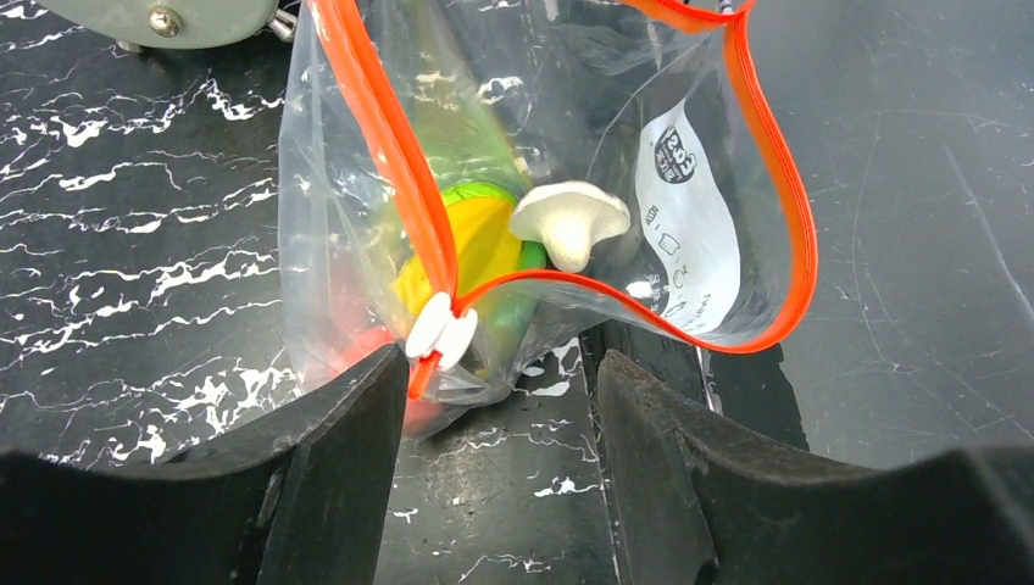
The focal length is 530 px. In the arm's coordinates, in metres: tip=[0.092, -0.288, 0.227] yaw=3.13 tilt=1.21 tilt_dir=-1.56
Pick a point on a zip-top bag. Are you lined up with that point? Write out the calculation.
Zip-top bag: pixel (485, 213)
Going straight down, the gripper lands at: (527, 430)
Offset right in the image ≈ -0.018 m
Offset up in the image ≈ 0.106 m
Image right, in the arm's axes = (cos(yaw), sin(yaw)) = (cos(3.13), sin(3.13)) = (-1.000, 0.012)
Image up, in the arm's axes = (-sin(yaw), cos(yaw)) = (-0.012, -1.000)
Move = offset right · image right + offset up · image up = -0.018 · (-1.000, 0.012) + 0.106 · (-0.012, -1.000) = (0.017, -0.106) m
Goal = tip + move = (0.092, -0.288) + (0.017, -0.106) = (0.109, -0.394) m
Length of the move = √(0.017² + (-0.106)²) = 0.107 m
Lined up (within 0.02 m)? 0.107 ≥ 0.02, so no
